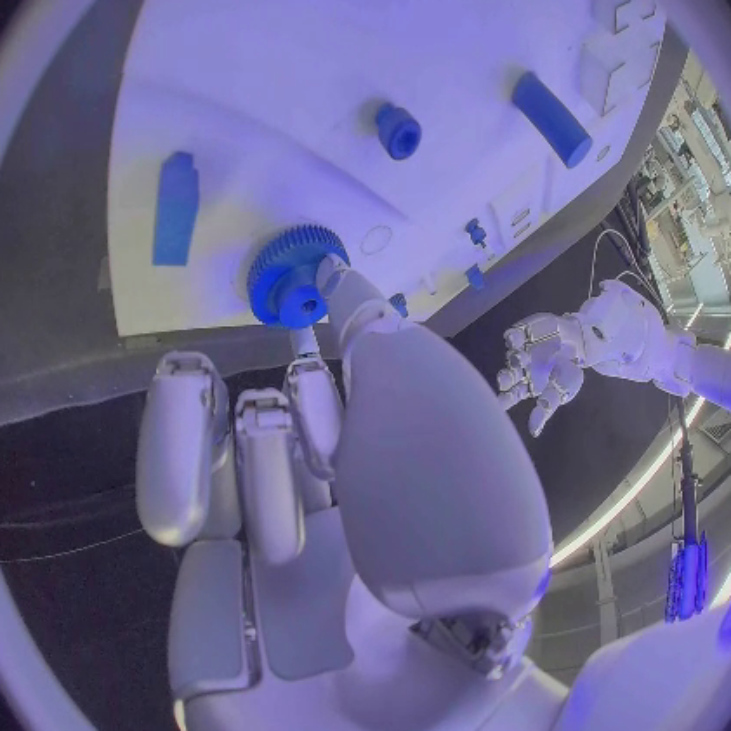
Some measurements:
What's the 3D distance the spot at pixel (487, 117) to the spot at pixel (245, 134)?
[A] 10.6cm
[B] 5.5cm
[A] 10.6cm
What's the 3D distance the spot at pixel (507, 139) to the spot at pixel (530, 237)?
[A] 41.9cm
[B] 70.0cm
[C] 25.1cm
[C] 25.1cm
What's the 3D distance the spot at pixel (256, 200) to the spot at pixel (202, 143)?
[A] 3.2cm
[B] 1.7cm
[A] 3.2cm
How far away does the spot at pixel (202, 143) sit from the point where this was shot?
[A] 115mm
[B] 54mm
[B] 54mm
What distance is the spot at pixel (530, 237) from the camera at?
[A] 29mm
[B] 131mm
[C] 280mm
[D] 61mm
[C] 280mm
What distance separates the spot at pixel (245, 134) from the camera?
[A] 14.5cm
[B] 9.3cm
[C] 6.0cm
[C] 6.0cm
